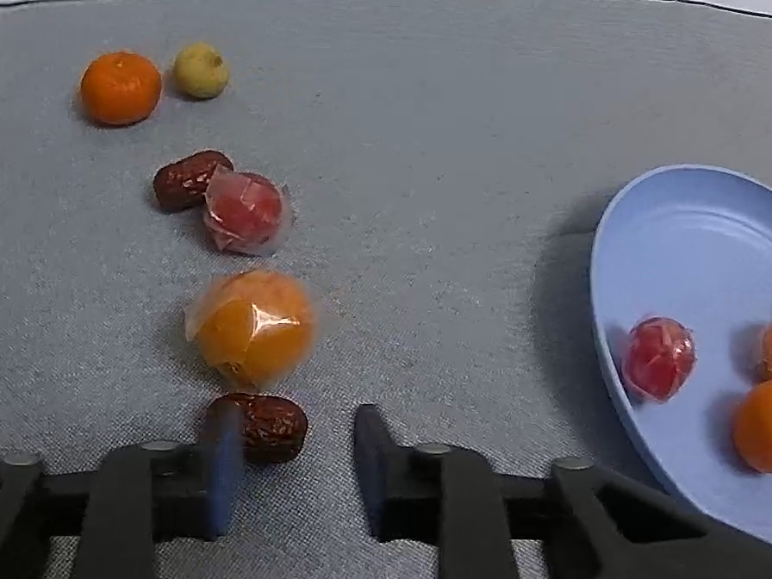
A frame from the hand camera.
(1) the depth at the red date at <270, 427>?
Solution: That's 19.6 centimeters.
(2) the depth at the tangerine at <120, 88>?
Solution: That's 27.6 centimeters.
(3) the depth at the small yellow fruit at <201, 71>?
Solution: That's 29.2 centimeters.
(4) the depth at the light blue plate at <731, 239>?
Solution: That's 27.3 centimeters.
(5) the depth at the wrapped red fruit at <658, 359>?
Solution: That's 21.0 centimeters.
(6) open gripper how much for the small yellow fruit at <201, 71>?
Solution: 2.8 centimeters wide.
